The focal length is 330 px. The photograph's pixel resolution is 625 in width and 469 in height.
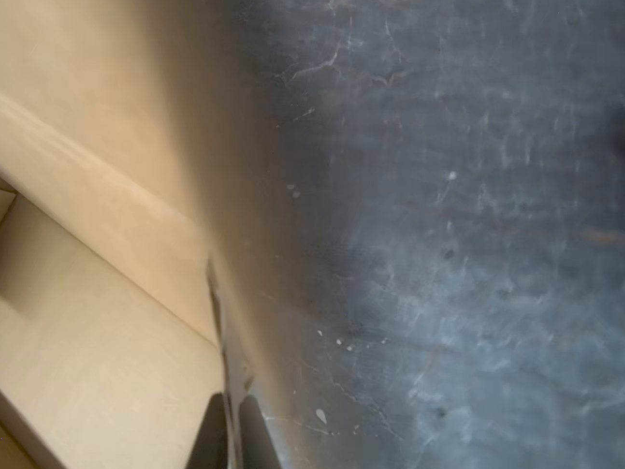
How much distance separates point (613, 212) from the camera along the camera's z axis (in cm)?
24.9

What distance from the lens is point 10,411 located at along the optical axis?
22.9 centimetres

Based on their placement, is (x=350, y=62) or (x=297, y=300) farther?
(x=350, y=62)

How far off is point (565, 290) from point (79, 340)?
1.134ft

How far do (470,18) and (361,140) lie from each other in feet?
0.378

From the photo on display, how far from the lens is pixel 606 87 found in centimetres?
26.2

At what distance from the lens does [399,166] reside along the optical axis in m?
0.257

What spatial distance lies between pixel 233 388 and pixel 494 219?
0.214 metres

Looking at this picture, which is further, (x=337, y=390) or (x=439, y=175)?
(x=439, y=175)

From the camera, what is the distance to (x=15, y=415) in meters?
0.228

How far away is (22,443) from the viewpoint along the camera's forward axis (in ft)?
0.738

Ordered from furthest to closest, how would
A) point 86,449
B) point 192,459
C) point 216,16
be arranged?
point 216,16
point 86,449
point 192,459

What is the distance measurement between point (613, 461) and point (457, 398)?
0.250 ft

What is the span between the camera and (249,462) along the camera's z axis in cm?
6.7

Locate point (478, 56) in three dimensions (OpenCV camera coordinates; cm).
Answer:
(11.5, -12.1, 26.8)

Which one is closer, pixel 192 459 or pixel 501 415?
pixel 192 459

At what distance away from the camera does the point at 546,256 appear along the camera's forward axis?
0.807ft

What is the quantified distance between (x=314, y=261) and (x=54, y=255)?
0.230 metres

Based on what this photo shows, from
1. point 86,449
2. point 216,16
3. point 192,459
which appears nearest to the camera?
point 192,459

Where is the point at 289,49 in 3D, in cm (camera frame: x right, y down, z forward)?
(-2.1, -14.6, 27.3)

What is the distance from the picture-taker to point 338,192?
10.01 inches

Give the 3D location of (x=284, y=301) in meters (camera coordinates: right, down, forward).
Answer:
(-0.022, 0.046, 0.242)

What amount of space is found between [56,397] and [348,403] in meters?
0.230
